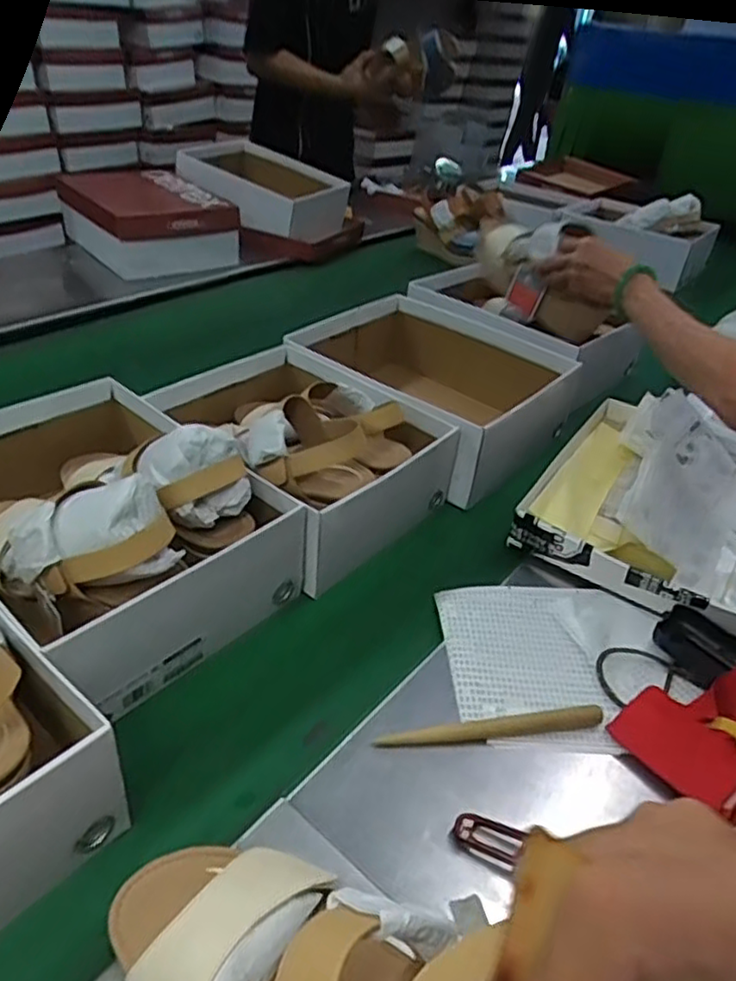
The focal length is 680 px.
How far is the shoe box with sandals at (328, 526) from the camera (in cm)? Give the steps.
Edges: (239, 358), (392, 543)
True size across the view ≈ 26.9 cm
Size in the image = √((392 - 239)² + (543 - 358)²) = 240 px
Depth = focal length × true size / size in the image = 680 × 26.9 / 240 = 76.2 cm
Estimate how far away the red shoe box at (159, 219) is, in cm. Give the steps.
Edges: (64, 229), (239, 219)
True size across the view ≈ 35.3 cm
Size in the image = √((239 - 64)² + (229 - 219)²) = 175 px
Depth = focal length × true size / size in the image = 680 × 35.3 / 175 = 137.2 cm
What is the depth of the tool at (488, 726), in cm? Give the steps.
Edges: (372, 745), (604, 714)
True size across the view ≈ 17.8 cm
Size in the image = √((604 - 372)² + (745 - 714)²) = 234 px
Depth = focal length × true size / size in the image = 680 × 17.8 / 234 = 51.7 cm
